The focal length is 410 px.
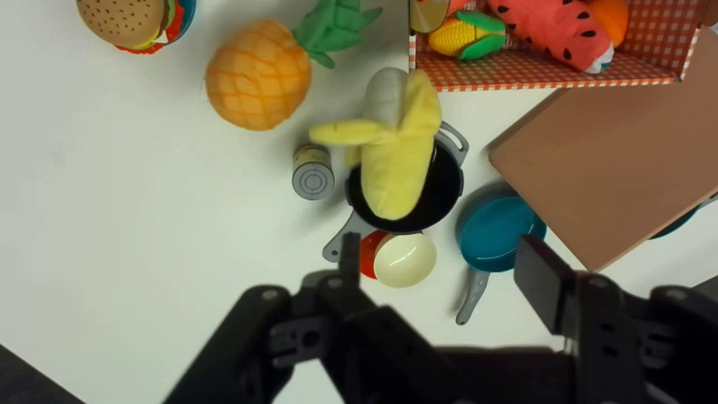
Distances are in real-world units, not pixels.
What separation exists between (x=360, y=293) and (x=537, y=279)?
7.0 centimetres

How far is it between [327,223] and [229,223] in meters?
0.12

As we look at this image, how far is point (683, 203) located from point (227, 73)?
0.42 meters

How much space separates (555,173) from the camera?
445mm

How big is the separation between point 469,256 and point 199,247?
34.9cm

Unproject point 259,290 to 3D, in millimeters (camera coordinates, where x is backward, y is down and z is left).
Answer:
(-115, 24, 28)

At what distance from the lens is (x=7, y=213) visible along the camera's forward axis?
46.0cm

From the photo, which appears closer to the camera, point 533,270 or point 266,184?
point 533,270

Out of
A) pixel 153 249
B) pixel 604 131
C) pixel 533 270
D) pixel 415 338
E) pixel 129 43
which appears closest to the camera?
pixel 415 338

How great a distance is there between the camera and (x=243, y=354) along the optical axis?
92 millimetres

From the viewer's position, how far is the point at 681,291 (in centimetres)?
11.5

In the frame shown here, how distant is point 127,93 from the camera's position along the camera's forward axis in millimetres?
420

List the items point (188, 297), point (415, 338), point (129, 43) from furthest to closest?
1. point (188, 297)
2. point (129, 43)
3. point (415, 338)

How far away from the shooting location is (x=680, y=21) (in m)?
0.38

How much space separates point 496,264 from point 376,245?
0.581ft

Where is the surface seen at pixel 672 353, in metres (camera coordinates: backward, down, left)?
(-0.114, 0.042, -0.086)

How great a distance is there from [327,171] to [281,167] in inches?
3.22

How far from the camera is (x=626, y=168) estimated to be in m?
0.41

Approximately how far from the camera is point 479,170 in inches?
20.13

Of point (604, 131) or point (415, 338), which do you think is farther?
point (604, 131)

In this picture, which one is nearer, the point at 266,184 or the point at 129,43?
the point at 129,43

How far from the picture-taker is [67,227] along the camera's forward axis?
477 millimetres

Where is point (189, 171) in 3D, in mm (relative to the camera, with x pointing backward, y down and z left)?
(-466, -35, 194)
